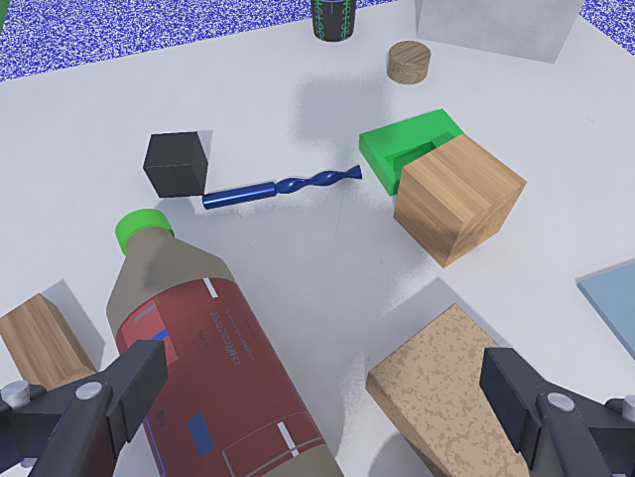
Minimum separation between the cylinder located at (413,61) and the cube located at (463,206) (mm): 117 millimeters
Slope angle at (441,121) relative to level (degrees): 0 degrees
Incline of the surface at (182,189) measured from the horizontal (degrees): 90 degrees
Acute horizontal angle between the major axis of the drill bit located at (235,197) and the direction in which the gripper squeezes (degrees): 14 degrees
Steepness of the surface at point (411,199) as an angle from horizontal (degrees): 90 degrees
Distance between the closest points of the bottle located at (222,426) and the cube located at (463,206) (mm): 115 millimeters
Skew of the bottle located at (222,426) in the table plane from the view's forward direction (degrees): 28 degrees
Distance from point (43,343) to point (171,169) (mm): 126 millimeters
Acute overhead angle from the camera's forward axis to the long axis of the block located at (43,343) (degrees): 40 degrees
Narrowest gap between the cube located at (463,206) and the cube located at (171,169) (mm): 137 millimeters
